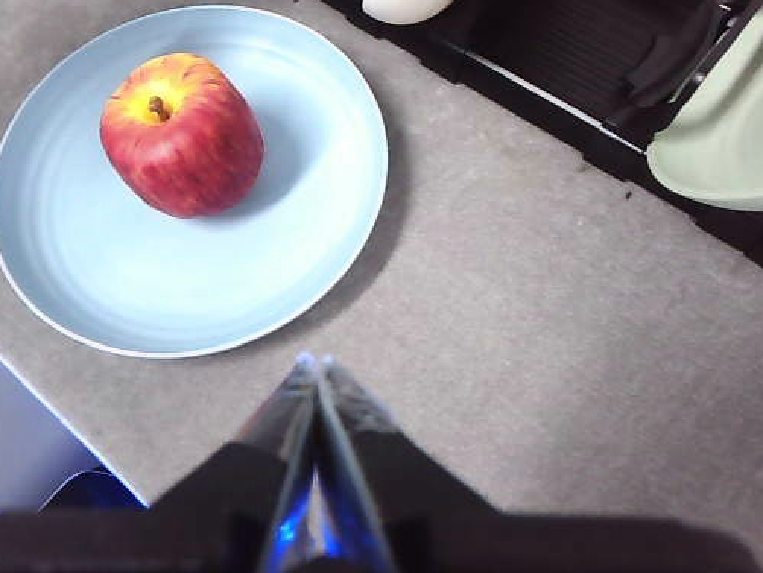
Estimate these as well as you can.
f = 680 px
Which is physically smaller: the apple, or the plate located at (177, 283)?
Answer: apple
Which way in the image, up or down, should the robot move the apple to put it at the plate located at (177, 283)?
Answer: down
